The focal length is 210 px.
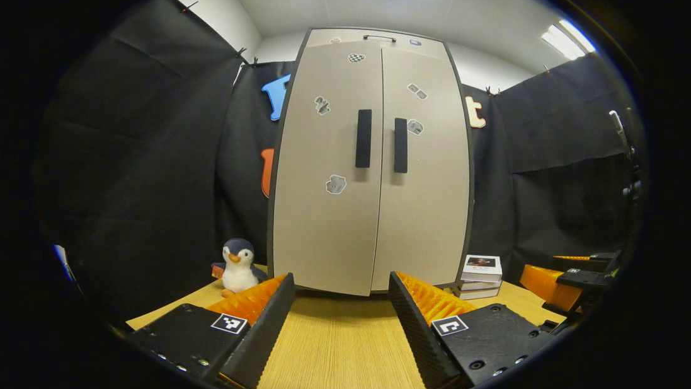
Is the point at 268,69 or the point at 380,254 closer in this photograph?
the point at 380,254

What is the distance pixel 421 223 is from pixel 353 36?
69.4 centimetres

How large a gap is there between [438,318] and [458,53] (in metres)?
1.886

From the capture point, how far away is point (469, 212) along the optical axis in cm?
44.6

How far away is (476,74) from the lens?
1.051 metres

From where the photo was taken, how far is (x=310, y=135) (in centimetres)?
43.8

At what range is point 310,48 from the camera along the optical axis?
1.496 ft

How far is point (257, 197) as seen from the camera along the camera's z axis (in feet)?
2.987

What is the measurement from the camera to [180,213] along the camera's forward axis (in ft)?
2.022

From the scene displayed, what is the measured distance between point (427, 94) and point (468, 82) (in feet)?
3.669

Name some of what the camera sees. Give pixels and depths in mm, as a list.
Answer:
- shoe cabinet (371, 173): 395 mm
- door stickers (335, 185): 415 mm

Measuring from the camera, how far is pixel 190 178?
0.670 metres

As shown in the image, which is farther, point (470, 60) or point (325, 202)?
point (470, 60)

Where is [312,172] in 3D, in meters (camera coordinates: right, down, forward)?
(-0.071, -0.054, 0.431)

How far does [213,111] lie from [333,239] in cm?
89.2

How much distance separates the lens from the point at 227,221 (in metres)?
0.882

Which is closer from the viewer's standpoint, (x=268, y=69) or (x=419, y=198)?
(x=419, y=198)

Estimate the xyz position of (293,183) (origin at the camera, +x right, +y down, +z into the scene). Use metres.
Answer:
(-0.117, -0.027, 0.444)
